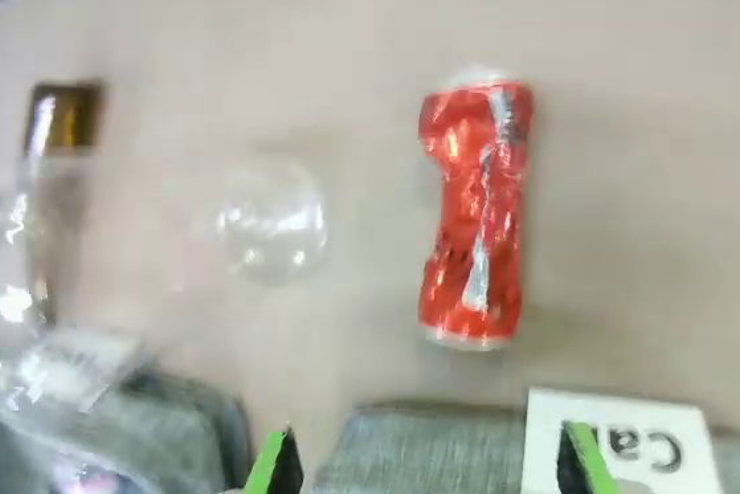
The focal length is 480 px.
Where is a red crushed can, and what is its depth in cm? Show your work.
Position in the image: (473, 125)
Edges: (475, 84), (475, 348)
Size in pixels = 348 - 84 = 264 px
Real size ≈ 12.2 cm
Depth = focal length · real size / size in pixels = 480 · 12.2 / 264 = 22.2 cm
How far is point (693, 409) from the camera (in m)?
0.254
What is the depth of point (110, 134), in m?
0.290
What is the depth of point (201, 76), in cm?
26.5
